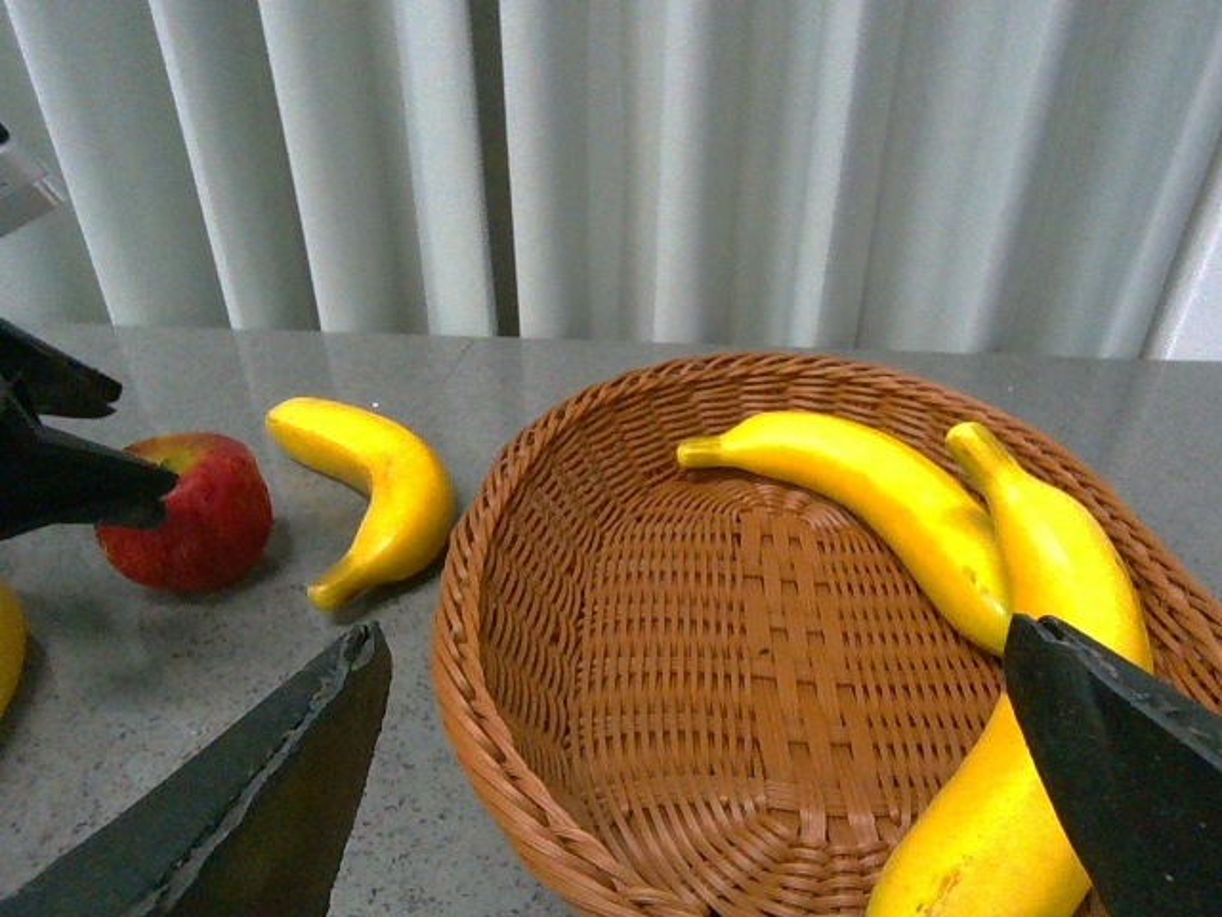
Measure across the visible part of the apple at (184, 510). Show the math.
Actual size ~ 7.2 cm
Endpoints: (184, 432), (184, 591)
Size in pixels = 591 - 432 = 159 px
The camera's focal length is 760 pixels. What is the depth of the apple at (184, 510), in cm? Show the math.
Depth = focal length * actual size / size in pixels = 760 * 7.2 / 159 = 34.4 cm
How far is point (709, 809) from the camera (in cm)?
24.3
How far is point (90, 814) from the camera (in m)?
0.249
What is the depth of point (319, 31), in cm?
54.5
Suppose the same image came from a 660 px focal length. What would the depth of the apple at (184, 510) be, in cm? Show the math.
Depth = focal length * actual size / size in pixels = 660 * 7.2 / 159 = 29.9 cm
